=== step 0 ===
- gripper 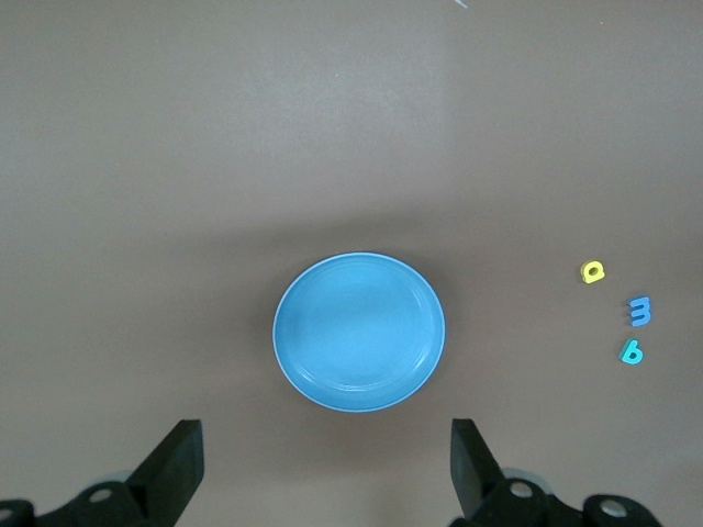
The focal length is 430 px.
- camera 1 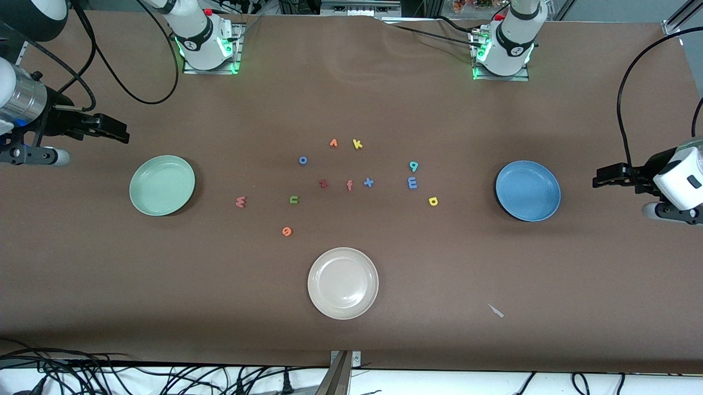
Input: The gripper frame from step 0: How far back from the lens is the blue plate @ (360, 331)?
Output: 512mm.
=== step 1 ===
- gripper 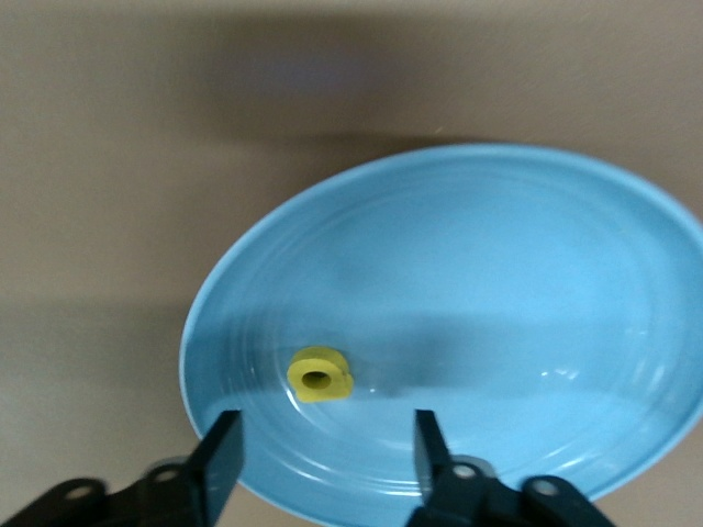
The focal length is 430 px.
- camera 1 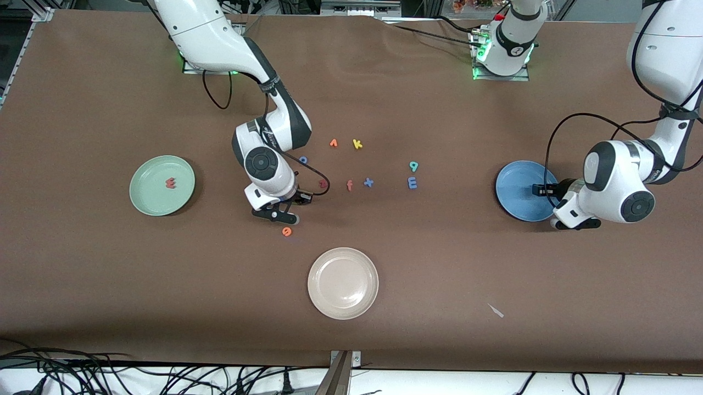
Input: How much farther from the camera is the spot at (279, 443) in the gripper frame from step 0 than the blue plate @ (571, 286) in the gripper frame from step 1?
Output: 391mm.
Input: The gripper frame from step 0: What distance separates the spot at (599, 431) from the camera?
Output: 573mm.
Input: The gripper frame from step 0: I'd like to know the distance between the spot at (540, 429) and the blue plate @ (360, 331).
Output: 284mm.
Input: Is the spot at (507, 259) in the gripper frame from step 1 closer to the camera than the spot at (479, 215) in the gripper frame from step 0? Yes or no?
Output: Yes.
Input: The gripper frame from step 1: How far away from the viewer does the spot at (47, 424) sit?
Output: 206mm.
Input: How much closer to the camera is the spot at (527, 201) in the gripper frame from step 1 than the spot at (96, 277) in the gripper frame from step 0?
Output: 341mm.
